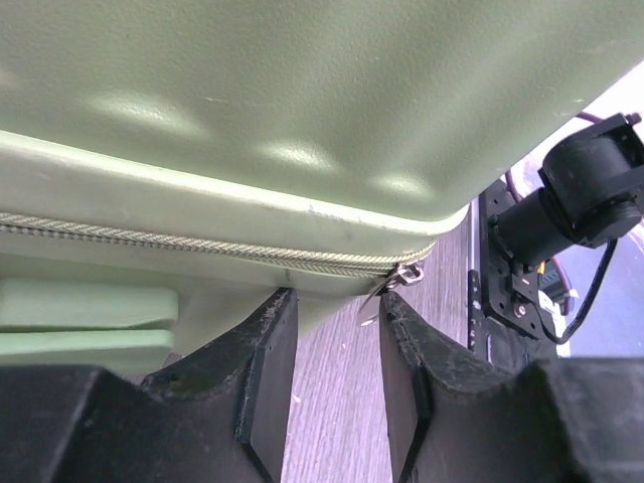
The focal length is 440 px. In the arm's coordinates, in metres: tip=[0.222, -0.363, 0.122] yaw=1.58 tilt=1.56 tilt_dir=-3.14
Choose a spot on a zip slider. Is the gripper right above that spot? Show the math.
Zip slider: pixel (408, 274)
Where the gripper would land: (336, 296)
Offset right in the picture ≈ 0.014 m
Offset up in the picture ≈ 0.002 m
Picture right, in the arm's axes = (cos(yaw), sin(yaw)) = (cos(1.58), sin(1.58)) = (-0.009, 1.000)
Picture up, in the arm's axes = (-sin(yaw), cos(yaw)) = (-1.000, -0.009)
Move = offset right · picture right + offset up · picture up = 0.014 · (-0.009, 1.000) + 0.002 · (-1.000, -0.009) = (-0.002, 0.014) m
Target = tip + move = (0.222, -0.363) + (-0.002, 0.014) = (0.220, -0.349) m
Length of the move = √((-0.002)² + 0.014²) = 0.014 m
Lined up (within 0.02 m)? 0.014 < 0.02, so yes
